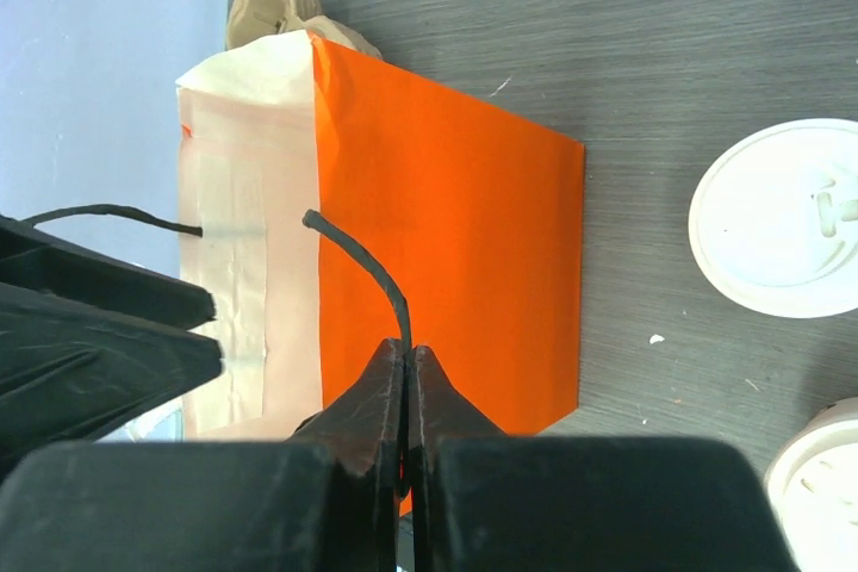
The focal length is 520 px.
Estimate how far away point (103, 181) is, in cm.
67.5
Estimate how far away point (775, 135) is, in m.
0.229
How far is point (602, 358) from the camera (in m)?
0.401
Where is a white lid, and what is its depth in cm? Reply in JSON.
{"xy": [810, 205], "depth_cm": 22.3}
